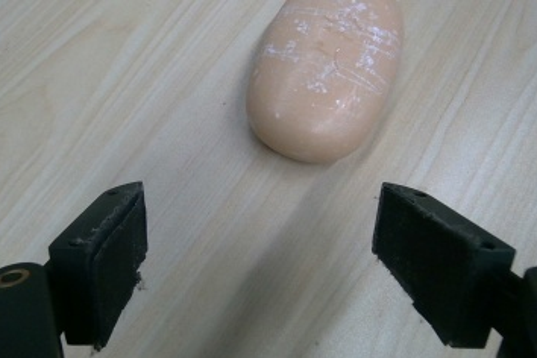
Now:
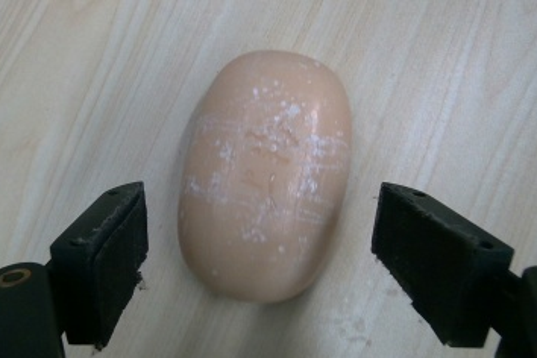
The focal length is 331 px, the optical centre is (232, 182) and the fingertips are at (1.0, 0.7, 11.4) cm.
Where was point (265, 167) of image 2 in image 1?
[333, 41]
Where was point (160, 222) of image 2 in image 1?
[223, 100]
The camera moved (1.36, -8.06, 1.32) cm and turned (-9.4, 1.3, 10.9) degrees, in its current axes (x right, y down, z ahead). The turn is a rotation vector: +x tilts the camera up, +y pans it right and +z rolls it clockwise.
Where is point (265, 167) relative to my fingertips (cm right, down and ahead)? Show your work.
Same point in image 1: (333, 41)
Lens distortion: small
With the camera's turn undone = (333, 41) rotated by (9.4, -1.3, -10.9) degrees = (298, -45)
Parallax in y = -45 − 167 = -212 px
Pixels from centre = -45 − 182 = -227 px
Depth = (focal length × move down − pixels from centre × move ahead) ÷ parallax = (331 × (-8.06) − (-227) × 1.32) ÷ (-212) = (-2667.86 − (-299.64)) ÷ (-212) = -2368.22 ÷ (-212) = 11.2 cm
Right of the camera = (x − centre x) × depth ÷ focal length = (265 − 232) × 11.2 ÷ 331 = 1.1 cm
Down from the camera = (y − centre y) × depth ÷ focal length = (167 − 182) × 11.2 ÷ 331 = -0.5 cm
From the fingertips = (right, down, depth) − fingertips = (1.1, -0.5, 11.2) − (1.0, 0.7, 11.4) = (0.1, -1.2, -0.2) cm
Would the fingertips close on that exact spot? maybe
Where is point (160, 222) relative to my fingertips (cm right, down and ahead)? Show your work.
Same point in image 1: (223, 100)
Lens distortion: small
With the camera's turn undone = (223, 100) rotated by (9.4, -1.3, -10.9) degrees = (193, 44)
Parallax in y = 44 − 222 = -178 px
Pixels from centre = 44 − 182 = -138 px
Depth = (focal length × move down − pixels from centre × move ahead) ÷ parallax = (331 × (-8.06) − (-138) × 1.32) ÷ (-178) = (-2667.86 − (-182.16)) ÷ (-178) = -2485.7 ÷ (-178) = 14.0 cm
Right of the camera = (x − centre x) × depth ÷ focal length = (160 − 232) × 14.0 ÷ 331 = -3.0 cm
Down from the camera = (y − centre y) × depth ÷ focal length = (222 − 182) × 14.0 ÷ 331 = 1.7 cm
From the fingertips = (right, down, depth) − fingertips = (-3.0, 1.7, 14.0) − (1.0, 0.7, 11.4) = (-4.0, 1.0, 2.6) cm
Would the fingertips close on that exact spot? no
